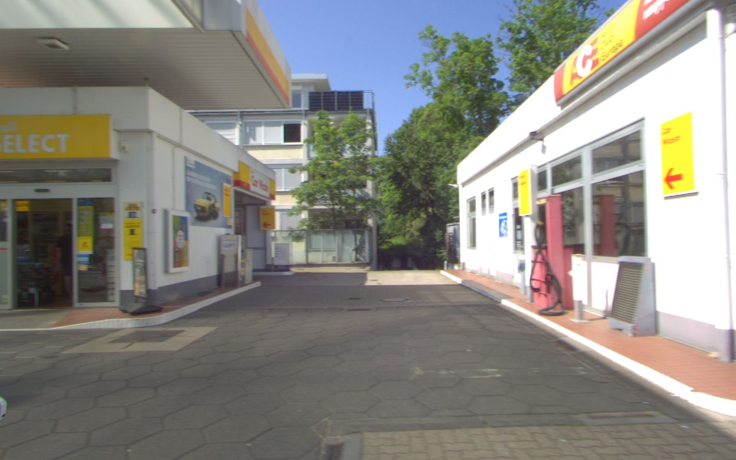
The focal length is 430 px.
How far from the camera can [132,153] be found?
8.81m

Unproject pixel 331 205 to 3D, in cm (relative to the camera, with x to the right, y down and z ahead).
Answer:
(-207, -137, 2460)

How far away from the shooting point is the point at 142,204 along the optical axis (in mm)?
8801

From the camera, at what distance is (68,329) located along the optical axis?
7.54 metres

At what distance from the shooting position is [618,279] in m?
6.32

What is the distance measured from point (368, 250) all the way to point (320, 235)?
276cm

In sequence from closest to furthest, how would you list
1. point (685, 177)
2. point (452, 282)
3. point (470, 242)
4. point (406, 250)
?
point (685, 177) → point (452, 282) → point (470, 242) → point (406, 250)

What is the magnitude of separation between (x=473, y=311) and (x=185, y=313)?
574cm

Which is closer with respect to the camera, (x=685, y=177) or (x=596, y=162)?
(x=685, y=177)

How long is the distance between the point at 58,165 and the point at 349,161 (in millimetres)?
15352

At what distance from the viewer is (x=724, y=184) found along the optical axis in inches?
169

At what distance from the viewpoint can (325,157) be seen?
23.4 m

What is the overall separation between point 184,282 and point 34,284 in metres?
2.83

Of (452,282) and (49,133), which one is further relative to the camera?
(452,282)

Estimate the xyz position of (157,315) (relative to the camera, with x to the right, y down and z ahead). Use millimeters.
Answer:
(-3750, 1479, 7860)

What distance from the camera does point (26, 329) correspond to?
757 centimetres

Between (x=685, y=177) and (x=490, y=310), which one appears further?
(x=490, y=310)

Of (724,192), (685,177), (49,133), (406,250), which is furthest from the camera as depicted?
(406,250)

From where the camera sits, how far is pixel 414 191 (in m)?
37.0

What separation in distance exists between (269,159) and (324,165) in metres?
3.42

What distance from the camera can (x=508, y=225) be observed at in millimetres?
11928

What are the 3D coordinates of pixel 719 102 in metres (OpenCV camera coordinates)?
(3.62, -1.27, 4.28)

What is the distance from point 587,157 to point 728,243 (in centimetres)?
339
